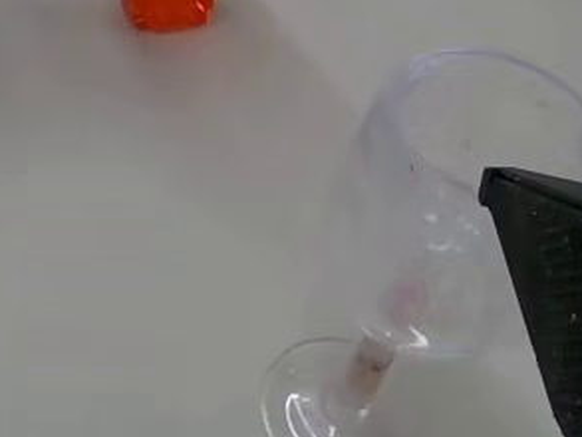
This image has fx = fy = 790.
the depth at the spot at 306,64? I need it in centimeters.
47.1 centimeters.
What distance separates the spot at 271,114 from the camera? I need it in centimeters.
44.1 centimeters.
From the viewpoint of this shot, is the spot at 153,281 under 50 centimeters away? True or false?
True.
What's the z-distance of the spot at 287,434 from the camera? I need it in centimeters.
33.2 centimeters.
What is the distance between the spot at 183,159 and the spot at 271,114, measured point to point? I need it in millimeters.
62 millimeters.
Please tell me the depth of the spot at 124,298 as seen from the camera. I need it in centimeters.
35.4 centimeters.
